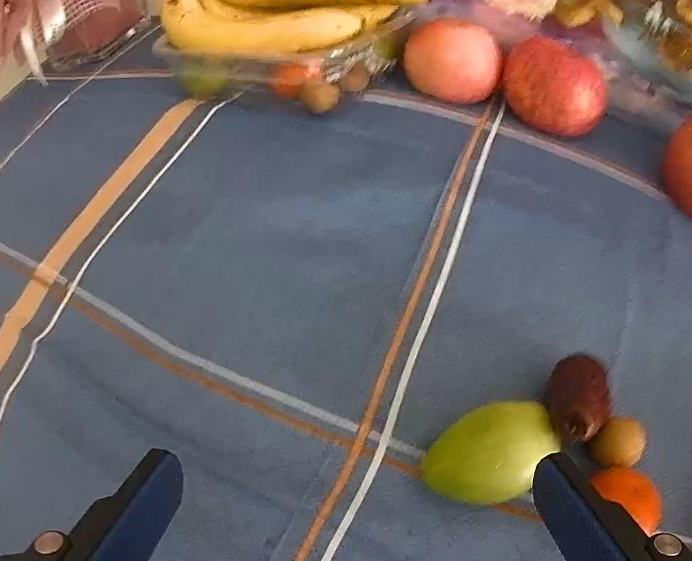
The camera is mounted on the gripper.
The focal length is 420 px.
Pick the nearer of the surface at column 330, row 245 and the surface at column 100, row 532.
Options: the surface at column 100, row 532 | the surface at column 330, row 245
the surface at column 100, row 532
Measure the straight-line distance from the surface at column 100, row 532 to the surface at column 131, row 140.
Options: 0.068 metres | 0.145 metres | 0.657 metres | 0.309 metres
0.309 metres
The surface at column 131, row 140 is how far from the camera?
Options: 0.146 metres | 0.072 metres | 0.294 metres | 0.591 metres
0.294 metres
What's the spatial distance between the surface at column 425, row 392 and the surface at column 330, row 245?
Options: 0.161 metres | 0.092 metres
0.092 metres
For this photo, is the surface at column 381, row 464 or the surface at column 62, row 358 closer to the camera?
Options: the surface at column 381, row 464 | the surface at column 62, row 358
the surface at column 381, row 464
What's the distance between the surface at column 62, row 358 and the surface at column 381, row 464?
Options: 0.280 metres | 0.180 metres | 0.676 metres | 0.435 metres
0.180 metres
